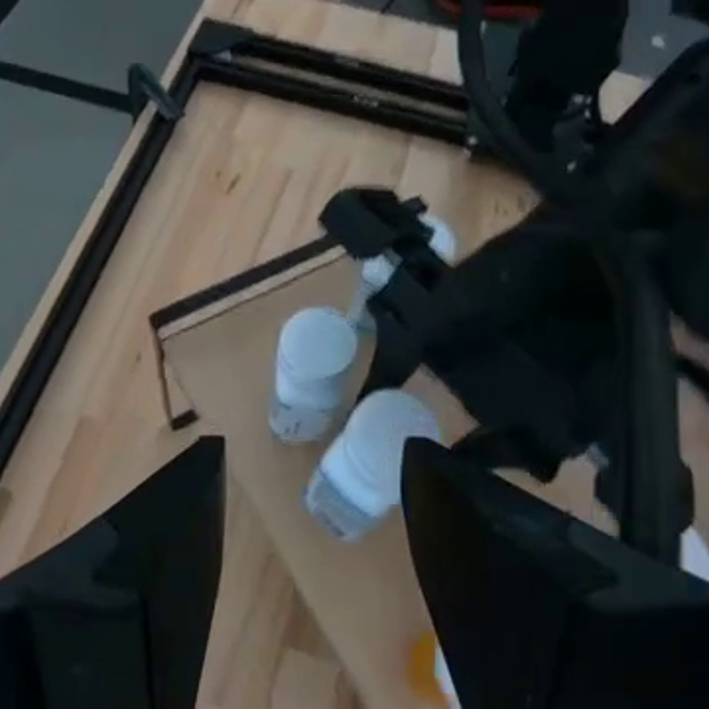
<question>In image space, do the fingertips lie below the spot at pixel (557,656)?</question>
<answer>no</answer>
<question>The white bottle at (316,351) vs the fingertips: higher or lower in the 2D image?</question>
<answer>higher</answer>
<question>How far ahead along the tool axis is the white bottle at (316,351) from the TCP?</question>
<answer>200 mm</answer>
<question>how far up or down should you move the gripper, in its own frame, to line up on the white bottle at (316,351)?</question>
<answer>47 mm down</answer>
